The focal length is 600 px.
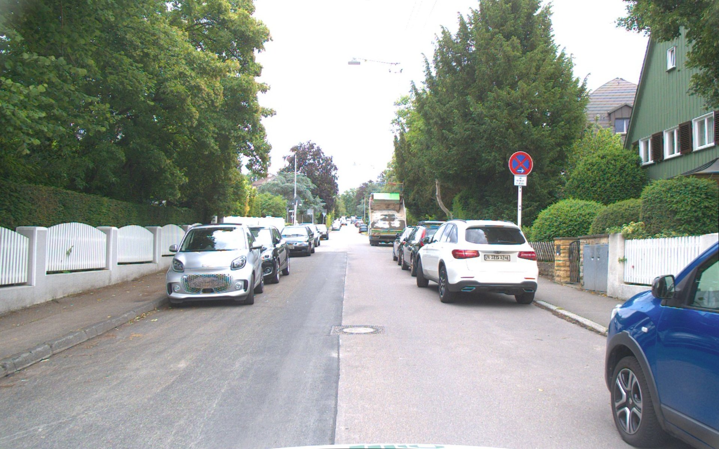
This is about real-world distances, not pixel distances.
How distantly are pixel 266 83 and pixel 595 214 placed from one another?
11.3 meters

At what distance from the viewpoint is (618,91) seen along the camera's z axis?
134 feet

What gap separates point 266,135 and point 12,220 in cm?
961

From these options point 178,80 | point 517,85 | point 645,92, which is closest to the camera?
point 178,80

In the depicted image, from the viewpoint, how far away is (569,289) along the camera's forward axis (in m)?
14.7

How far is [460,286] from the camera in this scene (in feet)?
38.4

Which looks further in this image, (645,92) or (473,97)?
(473,97)

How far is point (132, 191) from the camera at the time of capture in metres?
21.7

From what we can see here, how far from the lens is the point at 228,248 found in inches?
473

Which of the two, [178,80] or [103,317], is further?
[178,80]

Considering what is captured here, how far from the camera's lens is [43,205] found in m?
11.8

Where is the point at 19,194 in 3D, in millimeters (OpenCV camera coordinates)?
(-6252, -455, 10927)

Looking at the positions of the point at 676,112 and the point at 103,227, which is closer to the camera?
the point at 103,227

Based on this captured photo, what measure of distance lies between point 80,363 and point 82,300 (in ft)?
17.1

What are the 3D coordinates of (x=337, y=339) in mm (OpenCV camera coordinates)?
(-362, 1482, 7897)

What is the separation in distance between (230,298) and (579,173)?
639 inches

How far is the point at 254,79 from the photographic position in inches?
721

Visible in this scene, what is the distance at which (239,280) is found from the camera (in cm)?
1156

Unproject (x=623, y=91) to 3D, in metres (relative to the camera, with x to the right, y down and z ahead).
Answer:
(17.35, -8.29, 40.67)

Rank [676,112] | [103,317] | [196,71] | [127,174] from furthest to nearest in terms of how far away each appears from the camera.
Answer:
[676,112], [127,174], [196,71], [103,317]

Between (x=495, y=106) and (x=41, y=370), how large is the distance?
20.7 m

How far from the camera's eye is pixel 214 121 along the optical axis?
60.8 feet

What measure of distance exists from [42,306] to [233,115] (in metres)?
9.47
